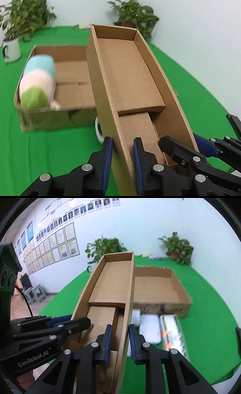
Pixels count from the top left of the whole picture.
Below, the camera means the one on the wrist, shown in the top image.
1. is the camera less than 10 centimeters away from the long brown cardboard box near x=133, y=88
No.
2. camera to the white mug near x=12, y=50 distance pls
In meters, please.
0.460 meters.
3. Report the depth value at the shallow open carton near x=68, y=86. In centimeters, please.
42.8 centimeters.
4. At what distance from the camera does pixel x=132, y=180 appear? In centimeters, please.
9.0 centimeters.
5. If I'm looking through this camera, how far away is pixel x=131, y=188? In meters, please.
0.090 meters.
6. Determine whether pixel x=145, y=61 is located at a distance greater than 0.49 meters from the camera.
No.
